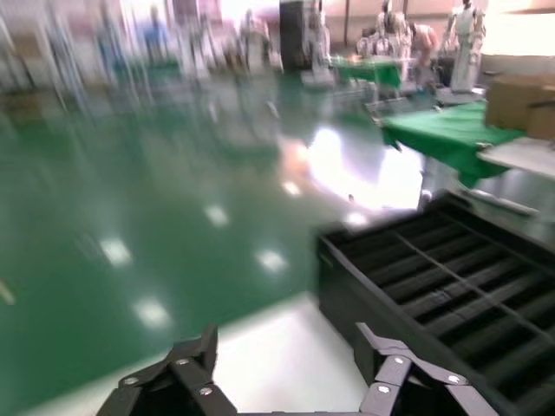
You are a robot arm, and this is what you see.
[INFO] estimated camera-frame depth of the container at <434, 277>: 0.5 m
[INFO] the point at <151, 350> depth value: 1.5 m
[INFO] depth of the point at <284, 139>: 4.1 m
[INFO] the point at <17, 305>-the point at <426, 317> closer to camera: the point at <426, 317>
